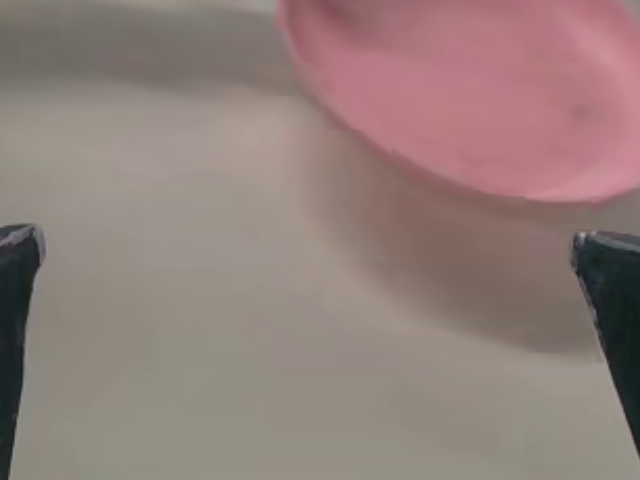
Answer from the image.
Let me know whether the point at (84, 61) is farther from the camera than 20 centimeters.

yes

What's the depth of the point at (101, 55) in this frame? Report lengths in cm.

37.7 centimeters

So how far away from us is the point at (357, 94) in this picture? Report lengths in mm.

382 millimeters

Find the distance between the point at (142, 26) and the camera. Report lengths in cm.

39.8 centimeters

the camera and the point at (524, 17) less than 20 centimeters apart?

no

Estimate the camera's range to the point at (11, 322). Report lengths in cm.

8.7 centimeters

